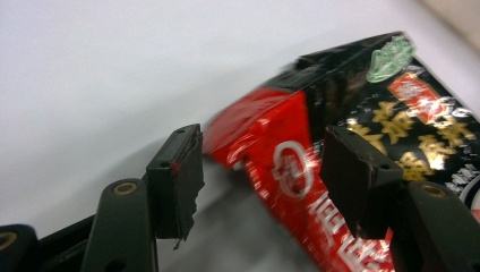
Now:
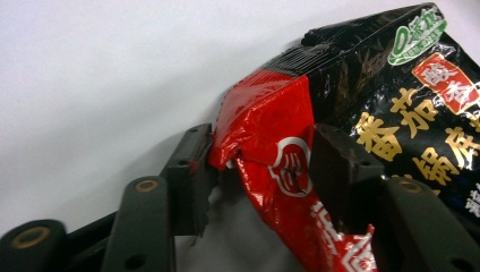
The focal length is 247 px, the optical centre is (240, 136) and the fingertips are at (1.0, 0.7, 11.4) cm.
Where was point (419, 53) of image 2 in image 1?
[392, 73]
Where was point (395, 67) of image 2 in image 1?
[373, 84]
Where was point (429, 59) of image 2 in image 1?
[401, 78]
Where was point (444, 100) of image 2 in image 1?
[415, 112]
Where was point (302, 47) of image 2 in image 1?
[294, 70]
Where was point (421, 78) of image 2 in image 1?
[396, 94]
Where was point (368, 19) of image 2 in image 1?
[349, 46]
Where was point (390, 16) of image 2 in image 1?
[366, 42]
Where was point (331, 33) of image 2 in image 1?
[318, 57]
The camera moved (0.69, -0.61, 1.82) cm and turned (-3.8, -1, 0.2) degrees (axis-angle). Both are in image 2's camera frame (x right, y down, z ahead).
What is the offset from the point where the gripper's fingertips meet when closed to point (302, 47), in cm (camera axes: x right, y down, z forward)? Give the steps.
Match in image 1: (294, 70)
Lens distortion: small
Without the rotation = (294, 70) rotated by (3.8, 1, -0.2) degrees = (299, 52)
Shift in y = 52 − 47 = 5 px, too small to triangulate
Depth ≈ 11.5 cm
Right of the camera = (x − centre x) × depth ÷ focal length = (302 − 240) × 11.5 ÷ 247 = 2.9 cm
Down from the camera = (y − centre y) × depth ÷ focal length = (47 − 136) × 11.5 ÷ 247 = -4.1 cm
Offset = (right, down, depth) − fingertips = (2.9, -4.1, 11.5) − (1.0, 0.7, 11.4) = (1.9, -4.8, 0.1) cm
Between the fingers? no
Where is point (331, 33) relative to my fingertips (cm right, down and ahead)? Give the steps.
Match in image 1: (318, 57)
Lens distortion: small
Without the rotation = (318, 57) rotated by (3.8, 1, -0.2) degrees = (324, 38)
Shift in x = 324 − 331 = -7 px, too small to triangulate
Depth ≈ 10.9 cm
Right of the camera = (x − centre x) × depth ÷ focal length = (331 − 240) × 10.9 ÷ 247 = 4.0 cm
Down from the camera = (y − centre y) × depth ÷ focal length = (33 − 136) × 10.9 ÷ 247 = -4.5 cm
Offset = (right, down, depth) − fingertips = (4.0, -4.5, 10.9) − (1.0, 0.7, 11.4) = (3.0, -5.2, -0.5) cm
Between the fingers? no
